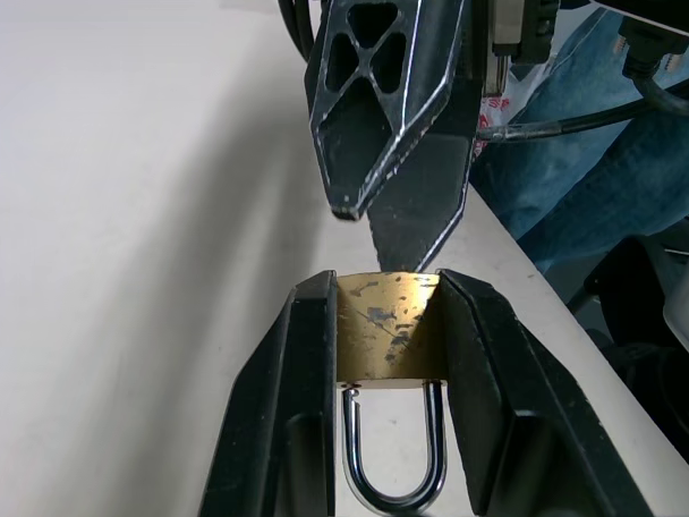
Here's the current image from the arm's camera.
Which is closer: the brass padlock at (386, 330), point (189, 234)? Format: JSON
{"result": "brass padlock at (386, 330)"}
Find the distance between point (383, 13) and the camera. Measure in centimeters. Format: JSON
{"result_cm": 8.0}
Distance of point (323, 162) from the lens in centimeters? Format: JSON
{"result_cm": 8.5}
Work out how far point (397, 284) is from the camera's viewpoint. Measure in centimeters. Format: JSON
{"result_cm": 9.2}
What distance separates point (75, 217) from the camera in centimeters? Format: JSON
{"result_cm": 21.9}
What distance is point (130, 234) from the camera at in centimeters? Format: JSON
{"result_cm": 22.2}
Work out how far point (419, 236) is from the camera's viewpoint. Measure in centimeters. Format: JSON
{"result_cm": 10.7}
